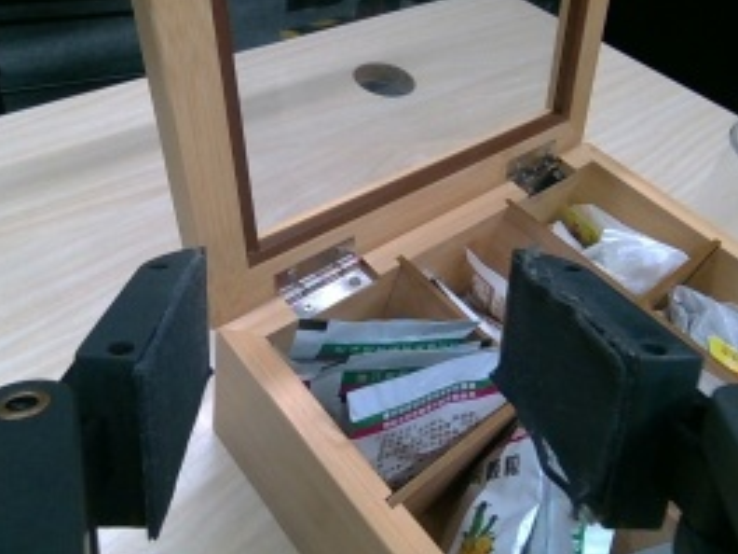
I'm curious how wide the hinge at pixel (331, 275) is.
~1.8 centimetres
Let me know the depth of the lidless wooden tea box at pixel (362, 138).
~23.1 centimetres
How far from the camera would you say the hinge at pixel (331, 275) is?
~23.3 centimetres
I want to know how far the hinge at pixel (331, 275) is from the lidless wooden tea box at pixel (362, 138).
~5.3 centimetres
